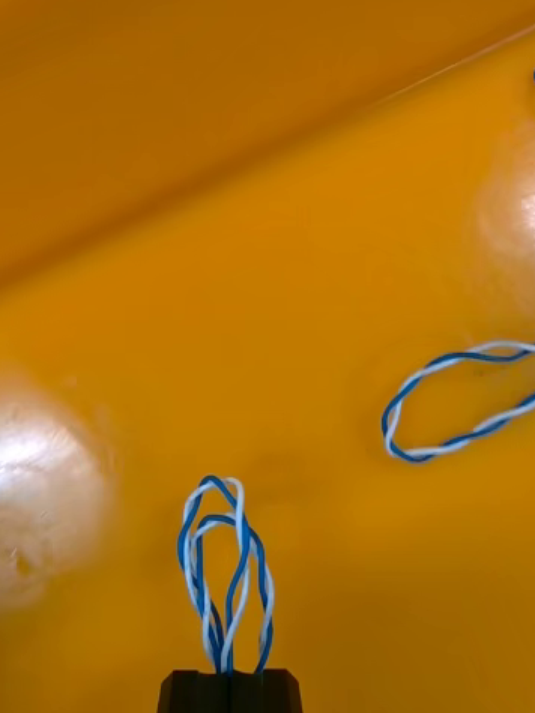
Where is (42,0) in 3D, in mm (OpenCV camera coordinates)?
(-26, -41, 69)

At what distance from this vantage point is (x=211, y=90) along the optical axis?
10.0cm

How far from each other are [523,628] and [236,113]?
115 mm

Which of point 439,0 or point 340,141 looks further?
point 340,141

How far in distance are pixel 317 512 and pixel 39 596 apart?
0.063 metres

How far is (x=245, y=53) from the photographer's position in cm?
9.5

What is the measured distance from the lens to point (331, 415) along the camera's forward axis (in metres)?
0.123

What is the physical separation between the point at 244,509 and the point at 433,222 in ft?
0.232

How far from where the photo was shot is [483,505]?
4.78 inches

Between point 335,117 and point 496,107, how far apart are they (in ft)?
0.108

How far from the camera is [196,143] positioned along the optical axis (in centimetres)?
11.2

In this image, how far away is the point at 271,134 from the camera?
0.401 feet

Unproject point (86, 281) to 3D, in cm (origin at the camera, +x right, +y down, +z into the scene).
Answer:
(-3.9, -1.6, 12.6)

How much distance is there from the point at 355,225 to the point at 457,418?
0.147 feet

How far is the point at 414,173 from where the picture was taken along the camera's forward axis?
0.414 feet

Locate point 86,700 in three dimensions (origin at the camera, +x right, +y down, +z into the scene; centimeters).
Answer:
(-3.9, 7.4, 12.0)

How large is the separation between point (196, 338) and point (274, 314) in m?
0.017

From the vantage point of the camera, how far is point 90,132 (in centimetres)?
9.5

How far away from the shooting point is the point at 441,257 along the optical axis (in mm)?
125
